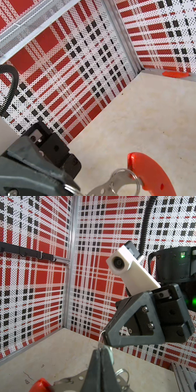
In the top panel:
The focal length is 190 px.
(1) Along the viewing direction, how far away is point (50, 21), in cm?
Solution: 64.3cm or so.
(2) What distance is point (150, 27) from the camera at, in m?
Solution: Close to 0.743m.
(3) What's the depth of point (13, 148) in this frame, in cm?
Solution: It's about 15.9cm away.
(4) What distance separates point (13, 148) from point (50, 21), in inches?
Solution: Close to 22.2in.
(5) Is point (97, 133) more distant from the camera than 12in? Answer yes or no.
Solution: Yes.
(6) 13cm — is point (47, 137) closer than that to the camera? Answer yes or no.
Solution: No.
